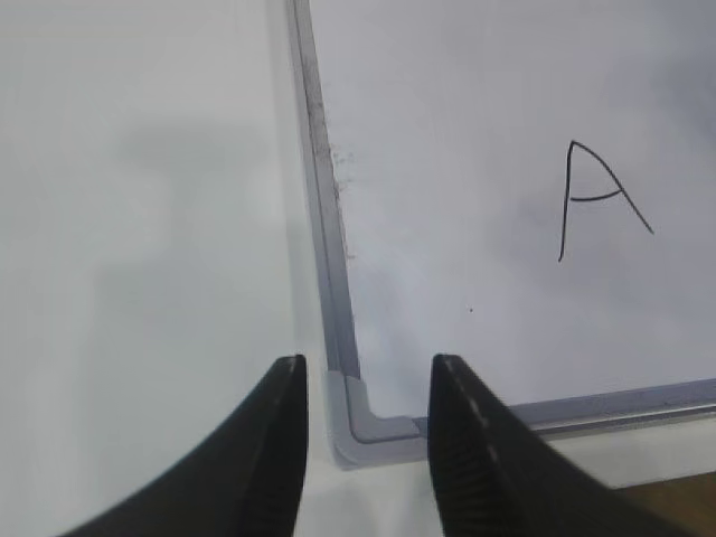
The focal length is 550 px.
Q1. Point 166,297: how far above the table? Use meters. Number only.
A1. 0.000

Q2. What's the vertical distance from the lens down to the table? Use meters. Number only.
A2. 0.297

